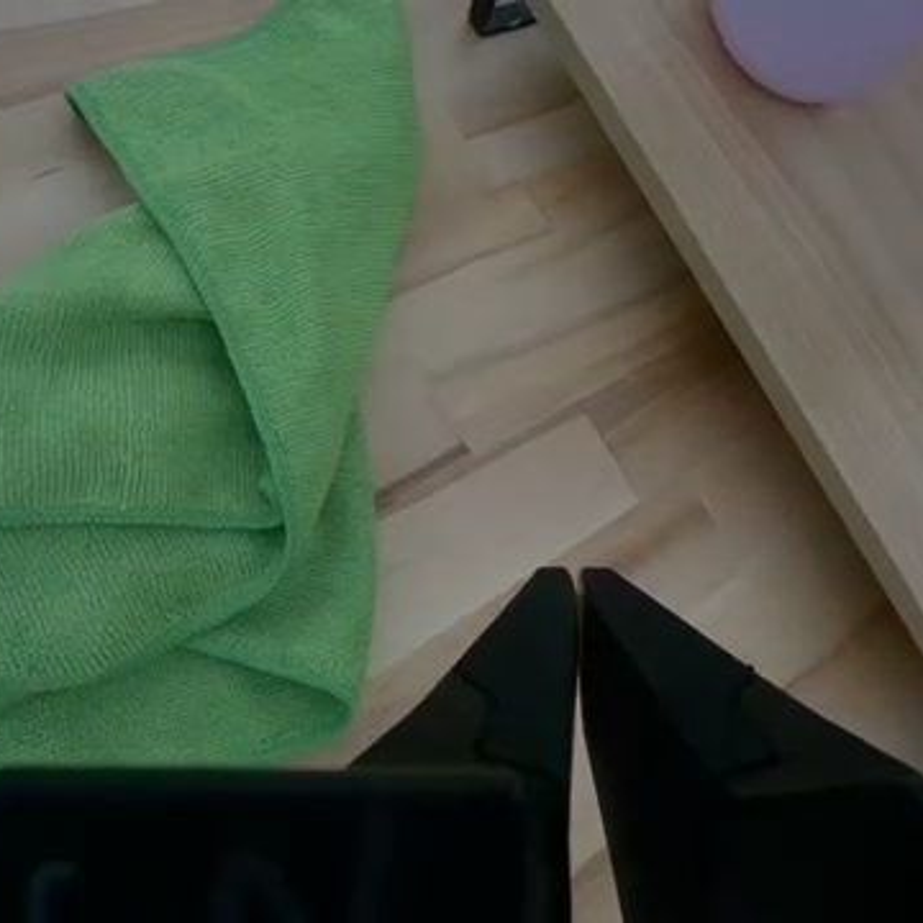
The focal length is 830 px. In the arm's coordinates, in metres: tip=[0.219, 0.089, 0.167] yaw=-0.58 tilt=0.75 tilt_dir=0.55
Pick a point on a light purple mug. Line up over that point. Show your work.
Light purple mug: at (816, 49)
Going straight down, the gripper lands at: (341, 684)
Offset right in the image ≈ 0.150 m
Offset up in the image ≈ 0.230 m
Image right, in the arm's axes = (cos(yaw), sin(yaw)) = (cos(-0.58), sin(-0.58)) = (0.836, -0.548)
Image up, in the arm's axes = (-sin(yaw), cos(yaw)) = (0.548, 0.836)
Move = offset right · image right + offset up · image up = 0.150 · (0.836, -0.548) + 0.230 · (0.548, 0.836) = (0.251, 0.110) m
Target = tip + move = (0.219, 0.089) + (0.251, 0.110) = (0.470, 0.199) m
Length of the move = √(0.251² + 0.110²) = 0.274 m
Lined up before moving (within 0.02 m)? 0.274 ≥ 0.02, so no
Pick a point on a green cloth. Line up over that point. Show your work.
Green cloth: at (37, 575)
Going straight down, the gripper lands at: (341, 684)
Offset right in the image ≈ -0.087 m
Offset up in the image ≈ 0.027 m
Image right, in the arm's axes = (cos(yaw), sin(yaw)) = (cos(-0.58), sin(-0.58)) = (0.836, -0.548)
Image up, in the arm's axes = (-sin(yaw), cos(yaw)) = (0.548, 0.836)
Move = offset right · image right + offset up · image up = -0.087 · (0.836, -0.548) + 0.027 · (0.548, 0.836) = (-0.058, 0.070) m
Target = tip + move = (0.219, 0.089) + (-0.058, 0.070) = (0.161, 0.159) m
Length of the move = √((-0.058)² + 0.070²) = 0.091 m
Lined up before moving (within 0.02 m)? 0.091 ≥ 0.02, so no
